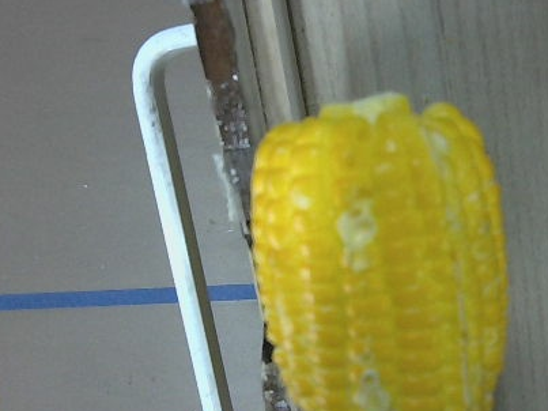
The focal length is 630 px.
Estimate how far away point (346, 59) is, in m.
0.202
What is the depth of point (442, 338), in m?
0.111
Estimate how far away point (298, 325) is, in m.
0.114
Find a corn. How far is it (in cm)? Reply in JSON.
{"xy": [381, 259], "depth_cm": 10.8}
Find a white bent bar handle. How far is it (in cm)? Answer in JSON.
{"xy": [161, 55], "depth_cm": 21.5}
